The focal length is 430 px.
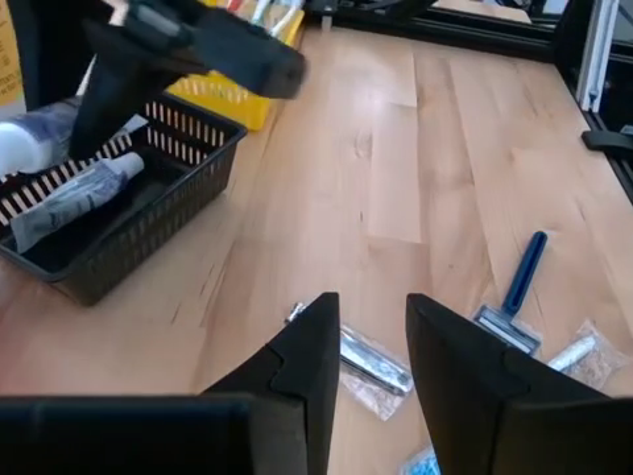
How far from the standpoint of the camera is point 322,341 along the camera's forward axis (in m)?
0.078

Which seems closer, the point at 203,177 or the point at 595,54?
the point at 203,177

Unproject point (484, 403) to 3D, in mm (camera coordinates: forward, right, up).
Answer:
(61, 25, -24)

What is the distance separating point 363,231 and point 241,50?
0.595ft

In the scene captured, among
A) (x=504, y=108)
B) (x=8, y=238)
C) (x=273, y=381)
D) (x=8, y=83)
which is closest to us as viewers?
(x=273, y=381)

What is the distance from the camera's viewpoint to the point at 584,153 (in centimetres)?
41.8

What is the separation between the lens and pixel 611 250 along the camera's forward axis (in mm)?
330

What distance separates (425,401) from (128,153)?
0.292 m

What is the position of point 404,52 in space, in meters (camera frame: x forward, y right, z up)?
(0.523, 0.109, 0.229)

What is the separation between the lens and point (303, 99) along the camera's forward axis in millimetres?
425

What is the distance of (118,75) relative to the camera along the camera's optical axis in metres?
0.186

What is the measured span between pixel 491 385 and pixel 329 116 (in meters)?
0.377

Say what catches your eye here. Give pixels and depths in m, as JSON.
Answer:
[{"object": "small white-capped silver tube", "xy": [24, 143], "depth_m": 0.176}]

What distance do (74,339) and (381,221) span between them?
0.213 metres

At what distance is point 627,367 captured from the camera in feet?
0.854

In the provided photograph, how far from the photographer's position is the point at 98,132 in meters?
0.200

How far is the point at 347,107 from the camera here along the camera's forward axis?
0.425 meters

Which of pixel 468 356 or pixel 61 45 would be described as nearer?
pixel 468 356
